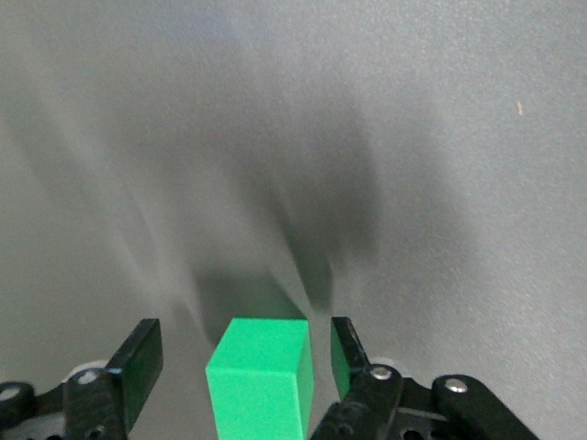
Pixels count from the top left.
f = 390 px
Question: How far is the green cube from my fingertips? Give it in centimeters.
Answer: 3.1 cm.

